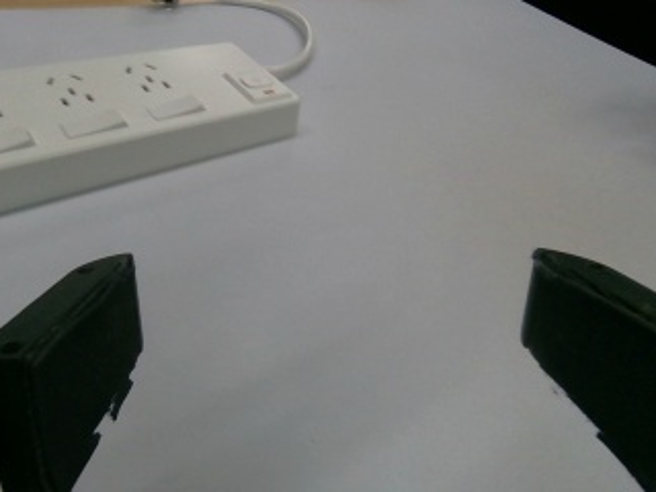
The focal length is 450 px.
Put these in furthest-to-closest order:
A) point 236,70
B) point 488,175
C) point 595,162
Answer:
point 595,162 > point 488,175 > point 236,70

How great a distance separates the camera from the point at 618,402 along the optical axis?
7.6 centimetres

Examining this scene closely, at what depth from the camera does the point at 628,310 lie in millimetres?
74

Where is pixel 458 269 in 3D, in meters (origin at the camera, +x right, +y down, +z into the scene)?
(0.066, 0.012, 0.236)

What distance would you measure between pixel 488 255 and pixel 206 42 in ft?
0.904

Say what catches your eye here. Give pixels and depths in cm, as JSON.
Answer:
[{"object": "power strip", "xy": [70, 115], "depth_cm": 21.4}]

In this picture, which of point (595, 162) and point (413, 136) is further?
point (595, 162)

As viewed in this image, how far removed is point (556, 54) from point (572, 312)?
0.521m

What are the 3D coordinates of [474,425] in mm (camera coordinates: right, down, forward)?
(56, 69, 176)

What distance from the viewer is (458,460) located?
16.5 centimetres

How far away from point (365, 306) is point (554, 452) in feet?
0.295

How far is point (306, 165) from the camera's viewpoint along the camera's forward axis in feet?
0.888

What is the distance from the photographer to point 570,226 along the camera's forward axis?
285 mm

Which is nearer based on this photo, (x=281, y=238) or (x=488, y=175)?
(x=281, y=238)

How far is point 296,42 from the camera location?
1.277ft

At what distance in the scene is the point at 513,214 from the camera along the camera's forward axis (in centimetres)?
28.1

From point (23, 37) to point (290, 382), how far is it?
31.9 cm

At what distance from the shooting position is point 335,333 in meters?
0.191
